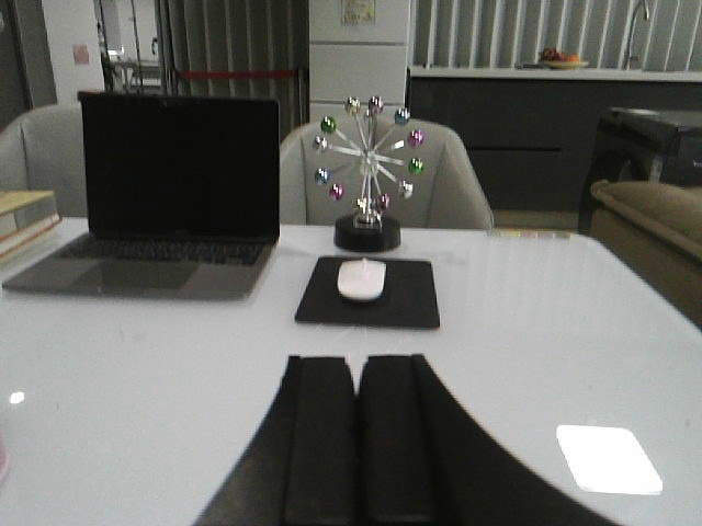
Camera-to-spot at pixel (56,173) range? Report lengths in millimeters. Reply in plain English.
From the lens, the spot at pixel (56,173) is about 1196 mm away.
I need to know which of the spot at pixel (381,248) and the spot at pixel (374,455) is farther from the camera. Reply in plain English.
Depth comparison of the spot at pixel (381,248) and the spot at pixel (374,455): the farther is the spot at pixel (381,248).
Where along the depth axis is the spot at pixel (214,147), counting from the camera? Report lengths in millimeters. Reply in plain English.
The spot at pixel (214,147) appears at a camera distance of 817 mm.
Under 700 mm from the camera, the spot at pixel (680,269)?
No
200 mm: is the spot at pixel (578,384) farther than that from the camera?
Yes
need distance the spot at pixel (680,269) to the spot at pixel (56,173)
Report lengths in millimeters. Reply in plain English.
The real-world distance between the spot at pixel (680,269) and the spot at pixel (56,173) is approximately 1404 mm.
